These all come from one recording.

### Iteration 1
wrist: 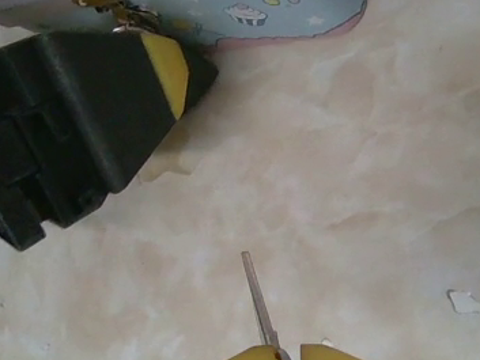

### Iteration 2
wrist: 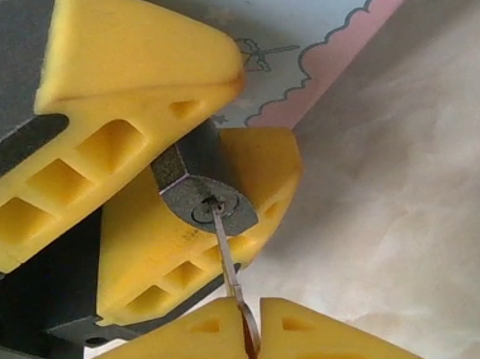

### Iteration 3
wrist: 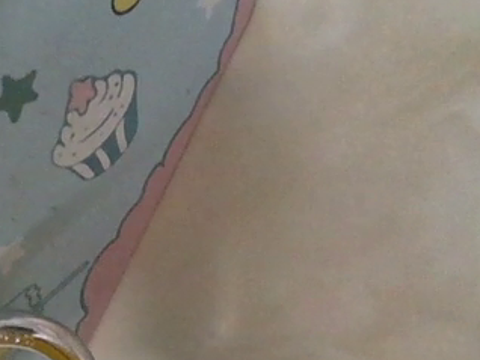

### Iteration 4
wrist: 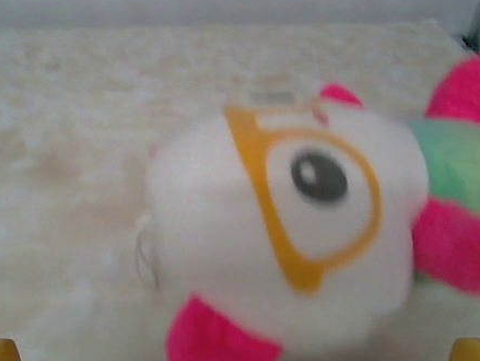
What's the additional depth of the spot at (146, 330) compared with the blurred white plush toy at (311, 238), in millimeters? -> Around 49 millimeters deeper.
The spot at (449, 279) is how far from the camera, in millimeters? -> I'd say 153 millimeters.
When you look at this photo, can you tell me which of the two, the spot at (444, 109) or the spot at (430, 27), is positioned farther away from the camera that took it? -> The spot at (430, 27) lies farther out.
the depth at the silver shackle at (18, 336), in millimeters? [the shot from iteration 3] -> Roughly 75 millimeters from the viewpoint.
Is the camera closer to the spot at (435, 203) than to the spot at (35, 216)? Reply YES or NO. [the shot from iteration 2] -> NO.
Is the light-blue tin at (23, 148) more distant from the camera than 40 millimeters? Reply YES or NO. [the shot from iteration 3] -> YES.
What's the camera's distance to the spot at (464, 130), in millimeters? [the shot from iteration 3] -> I'd say 96 millimeters.
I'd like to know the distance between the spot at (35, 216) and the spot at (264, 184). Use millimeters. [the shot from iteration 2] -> I'd say 56 millimeters.
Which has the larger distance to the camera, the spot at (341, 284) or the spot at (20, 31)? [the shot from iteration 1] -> The spot at (20, 31) is farther.
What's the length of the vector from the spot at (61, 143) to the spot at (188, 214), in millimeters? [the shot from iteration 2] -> approx 34 millimeters
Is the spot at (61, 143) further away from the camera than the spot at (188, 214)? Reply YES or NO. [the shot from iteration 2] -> NO.
